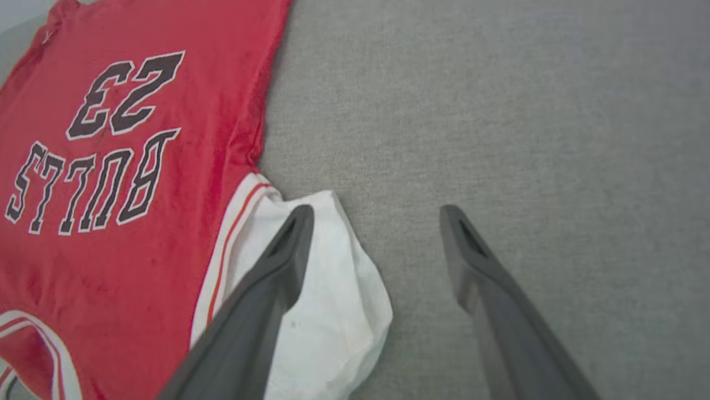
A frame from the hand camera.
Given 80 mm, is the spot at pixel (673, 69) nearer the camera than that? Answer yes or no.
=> no
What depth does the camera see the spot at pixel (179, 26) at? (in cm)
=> about 30.4 cm
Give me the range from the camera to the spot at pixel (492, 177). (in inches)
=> about 6.6 in
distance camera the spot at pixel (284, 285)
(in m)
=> about 0.084 m
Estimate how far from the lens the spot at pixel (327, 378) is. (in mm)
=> about 152 mm
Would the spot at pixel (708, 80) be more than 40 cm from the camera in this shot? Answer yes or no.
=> no
